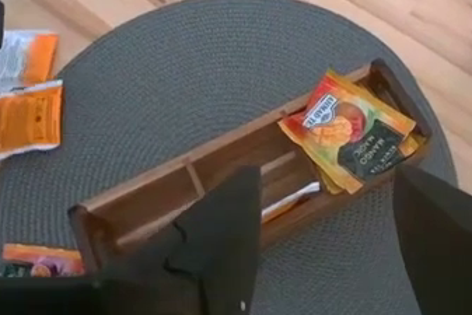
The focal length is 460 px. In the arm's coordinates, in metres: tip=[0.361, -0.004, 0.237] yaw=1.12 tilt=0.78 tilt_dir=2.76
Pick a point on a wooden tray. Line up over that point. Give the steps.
Wooden tray: pixel (195, 181)
Where the gripper would land: (324, 269)
Error right in the image ≈ -0.090 m
Error up in the image ≈ 0.055 m
Image right, in the arm's axes = (cos(yaw), sin(yaw)) = (cos(1.12), sin(1.12)) = (0.436, 0.900)
Image up, in the arm's axes = (-sin(yaw), cos(yaw)) = (-0.900, 0.436)
Move = error right × image right + error up × image up = -0.090 × (0.436, 0.900) + 0.055 × (-0.900, 0.436) = (-0.089, -0.057) m
Goal = tip + move = (0.361, -0.004) + (-0.089, -0.057) = (0.272, -0.061) m
Length of the move = √((-0.089)² + (-0.057)²) = 0.106 m
Lined up before the move (within 0.02 m)? 0.106 ≥ 0.02, so no
